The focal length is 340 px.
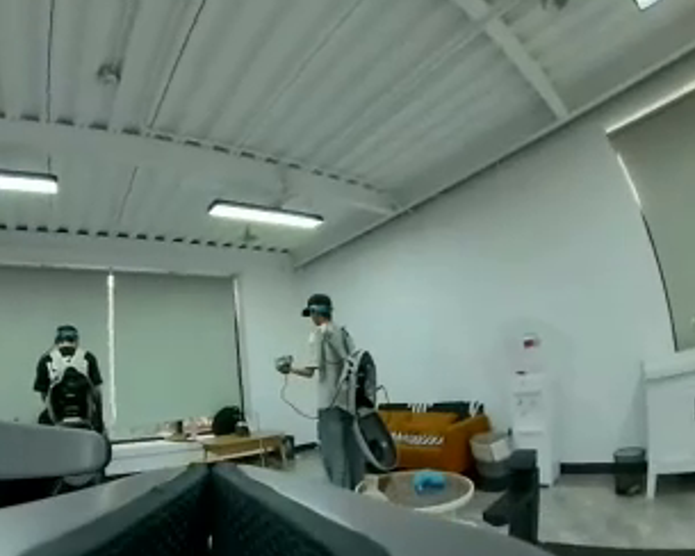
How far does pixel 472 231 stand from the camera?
12.079 ft

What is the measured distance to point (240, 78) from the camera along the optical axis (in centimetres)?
198.7

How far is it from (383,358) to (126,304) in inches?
130.68

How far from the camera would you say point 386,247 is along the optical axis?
4.46 meters

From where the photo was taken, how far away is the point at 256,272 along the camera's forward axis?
502.2 centimetres

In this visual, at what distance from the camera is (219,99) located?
6.862ft

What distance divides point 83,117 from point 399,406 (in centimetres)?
424.0

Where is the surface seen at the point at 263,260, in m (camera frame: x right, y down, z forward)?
(-1.250, -0.267, 5.153)

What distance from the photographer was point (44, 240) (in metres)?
2.96

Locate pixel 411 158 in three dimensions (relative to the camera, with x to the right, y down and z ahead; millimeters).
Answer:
(656, -1151, 3464)

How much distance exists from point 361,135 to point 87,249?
3344mm

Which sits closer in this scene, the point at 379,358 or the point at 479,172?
the point at 479,172

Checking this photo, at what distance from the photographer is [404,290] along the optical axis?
4.24 meters

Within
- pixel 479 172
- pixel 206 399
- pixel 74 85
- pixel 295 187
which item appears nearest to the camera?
pixel 74 85

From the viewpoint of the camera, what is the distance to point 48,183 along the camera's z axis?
5.857 feet

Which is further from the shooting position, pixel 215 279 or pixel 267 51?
pixel 215 279

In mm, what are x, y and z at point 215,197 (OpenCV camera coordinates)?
(-1314, -860, 3335)

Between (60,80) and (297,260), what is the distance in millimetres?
4213

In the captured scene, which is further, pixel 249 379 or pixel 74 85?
pixel 249 379

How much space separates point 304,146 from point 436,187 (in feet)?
5.08

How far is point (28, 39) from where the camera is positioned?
1104 mm

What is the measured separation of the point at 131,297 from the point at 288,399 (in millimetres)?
2675

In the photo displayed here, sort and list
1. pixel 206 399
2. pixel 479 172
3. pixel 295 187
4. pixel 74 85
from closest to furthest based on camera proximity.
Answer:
pixel 74 85, pixel 295 187, pixel 479 172, pixel 206 399
